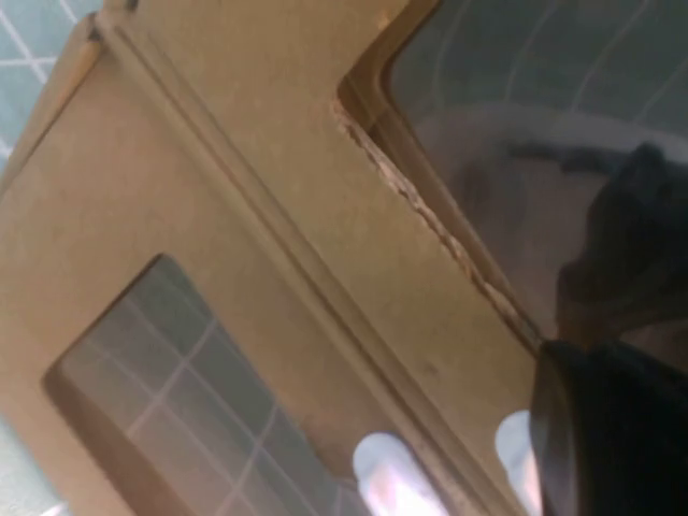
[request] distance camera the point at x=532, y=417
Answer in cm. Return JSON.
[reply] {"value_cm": 11.9}
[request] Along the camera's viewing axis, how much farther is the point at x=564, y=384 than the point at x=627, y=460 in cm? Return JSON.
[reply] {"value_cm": 2.4}
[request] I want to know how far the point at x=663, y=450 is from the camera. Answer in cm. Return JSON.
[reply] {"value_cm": 7.8}
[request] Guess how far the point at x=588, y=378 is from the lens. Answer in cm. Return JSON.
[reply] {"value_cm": 9.7}
